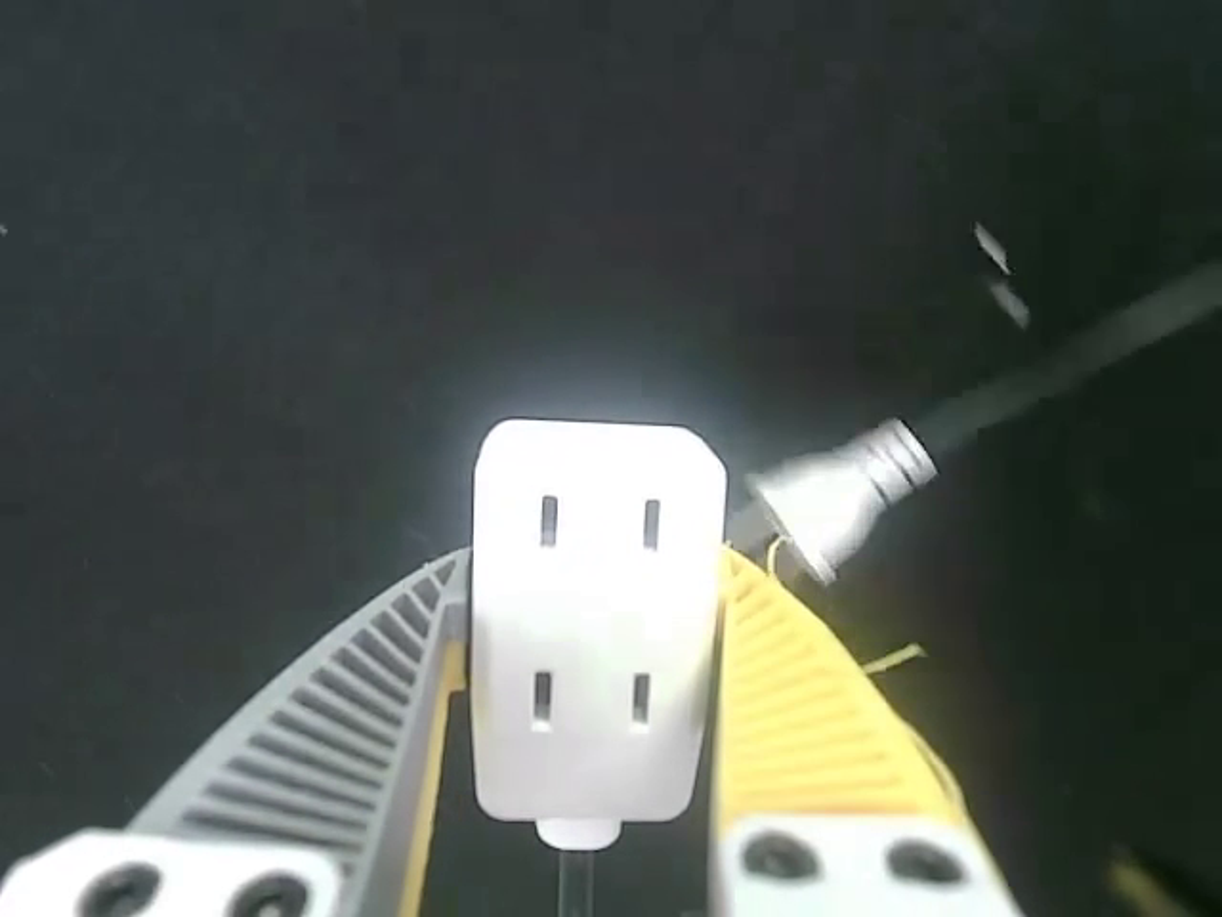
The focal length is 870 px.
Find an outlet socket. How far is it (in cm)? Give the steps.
Location: (596, 640)
Edges: (580, 851), (603, 423)
Size in the image = √((603 − 580)² + (851 − 423)²) = 429 px
Physical size ≈ 6.3 cm
Depth = focal length × physical size / size in the image = 870 × 6.3 / 429 = 12.8 cm
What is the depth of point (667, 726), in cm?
11.9
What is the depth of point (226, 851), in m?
0.07
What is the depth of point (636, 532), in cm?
11.5
